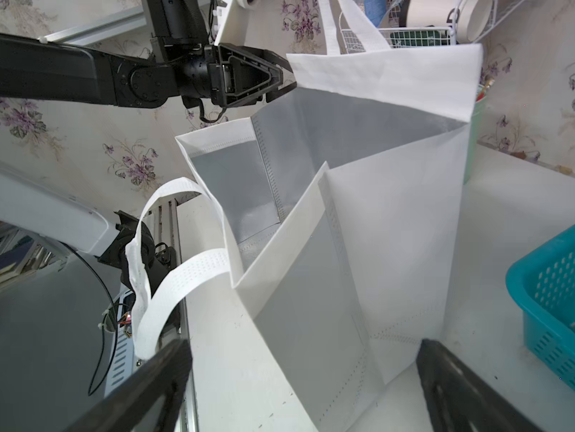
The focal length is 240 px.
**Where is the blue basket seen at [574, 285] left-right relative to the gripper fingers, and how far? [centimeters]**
right 32.0

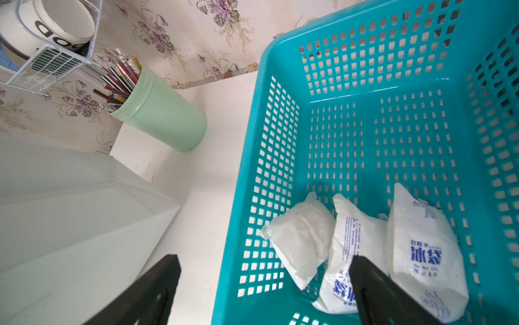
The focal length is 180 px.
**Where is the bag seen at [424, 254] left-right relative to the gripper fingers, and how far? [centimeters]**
right 14.1

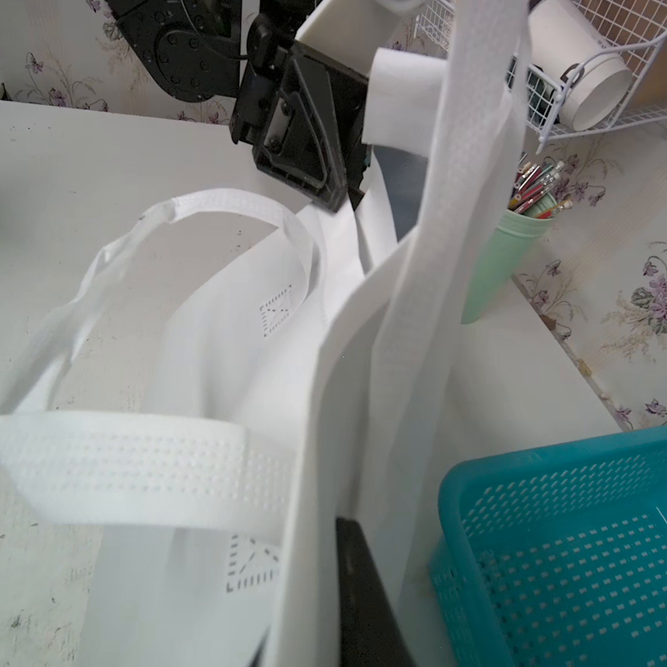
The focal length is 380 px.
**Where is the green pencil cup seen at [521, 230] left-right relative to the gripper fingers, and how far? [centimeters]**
right 20.0

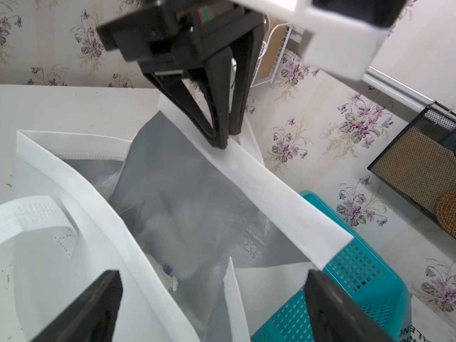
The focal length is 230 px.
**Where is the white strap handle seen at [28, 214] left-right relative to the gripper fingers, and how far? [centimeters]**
left 10.5

